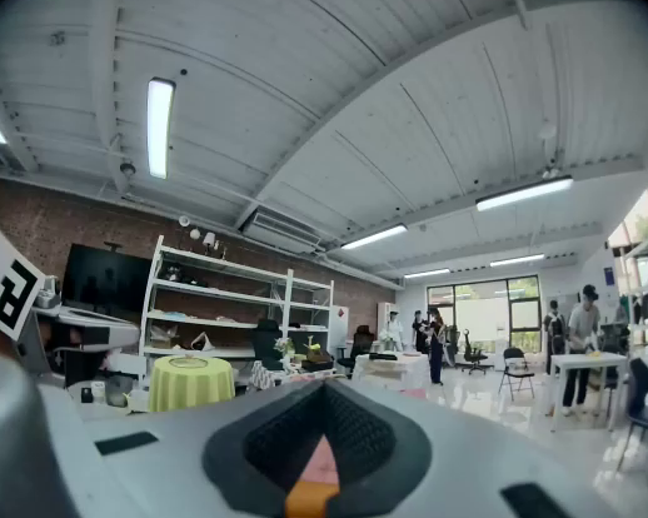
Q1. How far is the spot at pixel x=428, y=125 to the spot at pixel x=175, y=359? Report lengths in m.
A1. 2.97 m

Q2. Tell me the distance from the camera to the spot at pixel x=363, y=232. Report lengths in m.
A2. 3.52 m

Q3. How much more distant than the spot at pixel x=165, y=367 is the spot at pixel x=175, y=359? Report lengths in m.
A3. 0.18 m

